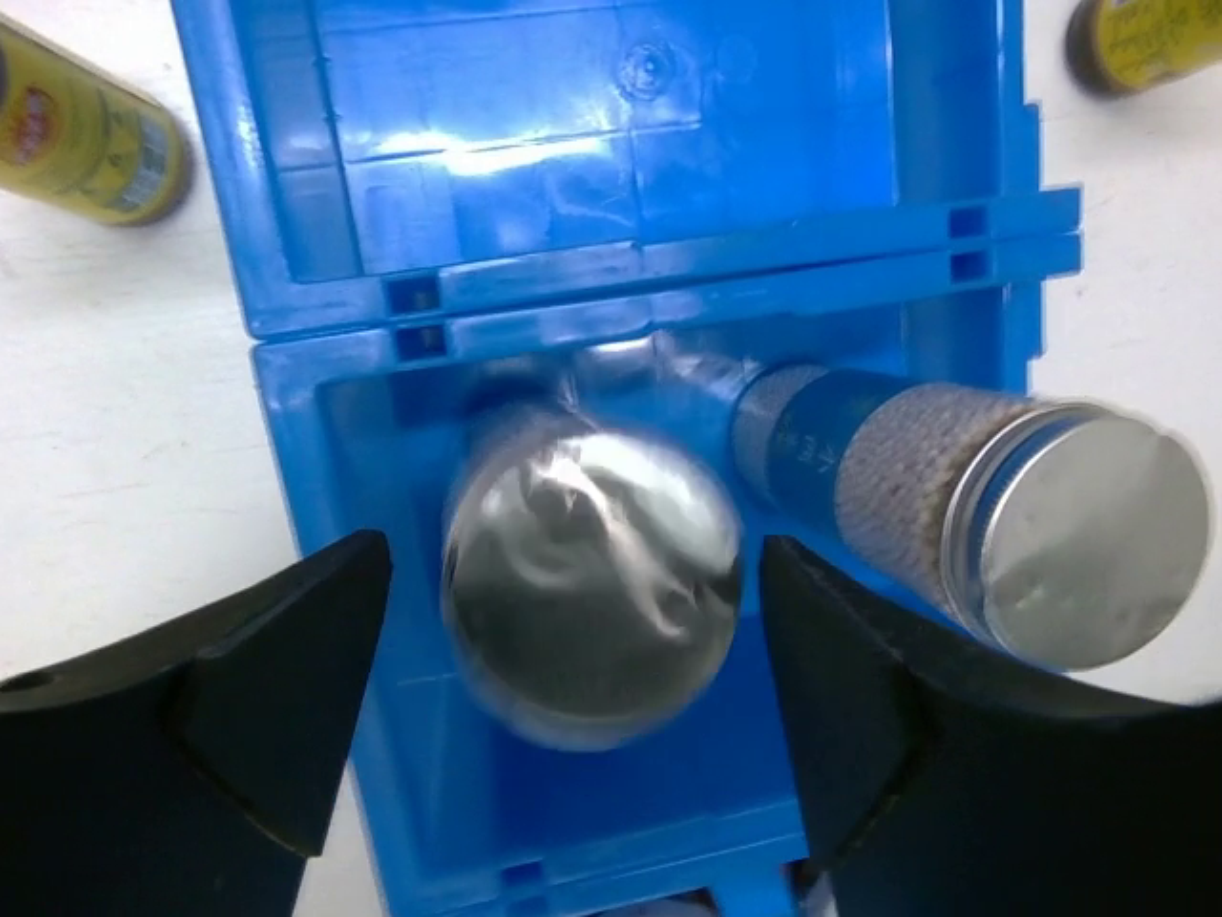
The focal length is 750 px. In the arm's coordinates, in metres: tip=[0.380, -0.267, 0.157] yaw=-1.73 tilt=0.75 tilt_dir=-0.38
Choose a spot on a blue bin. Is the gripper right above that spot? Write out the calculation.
Blue bin: at (634, 201)
Where the gripper would land: (569, 550)
Offset right in the picture ≈ 0.046 m
Offset up in the picture ≈ 0.092 m
Picture right, in the arm's axes = (cos(yaw), sin(yaw)) = (cos(-1.73), sin(-1.73)) = (-0.159, -0.987)
Picture up, in the arm's axes = (-sin(yaw), cos(yaw)) = (0.987, -0.159)
Move = offset right × picture right + offset up × picture up = 0.046 × (-0.159, -0.987) + 0.092 × (0.987, -0.159) = (0.083, -0.060) m
New position = tip + move = (0.380, -0.267) + (0.083, -0.060) = (0.463, -0.327) m
Distance to move = √(0.083² + (-0.060)²) = 0.102 m
Lined up (within 0.02 m)? 0.102 ≥ 0.02, so no
